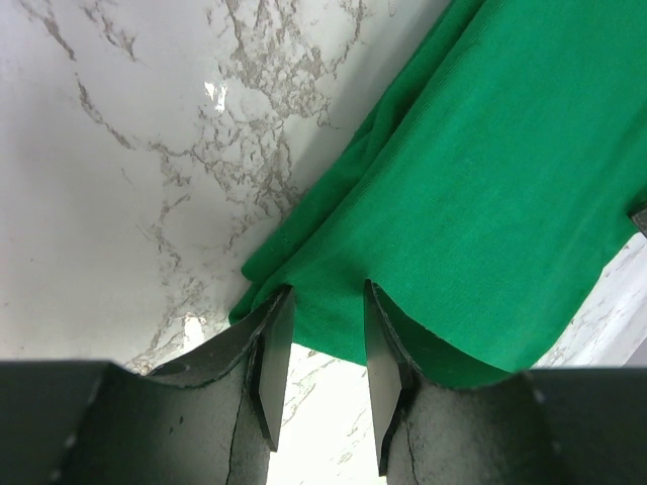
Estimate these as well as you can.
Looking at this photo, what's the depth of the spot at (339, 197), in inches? approx. 5.2 in
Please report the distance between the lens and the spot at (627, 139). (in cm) approx. 19.4 cm
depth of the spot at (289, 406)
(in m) approx. 0.198 m
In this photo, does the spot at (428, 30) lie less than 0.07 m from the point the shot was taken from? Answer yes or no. no
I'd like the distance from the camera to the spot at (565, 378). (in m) approx. 0.033 m
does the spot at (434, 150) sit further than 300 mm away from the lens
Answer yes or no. no
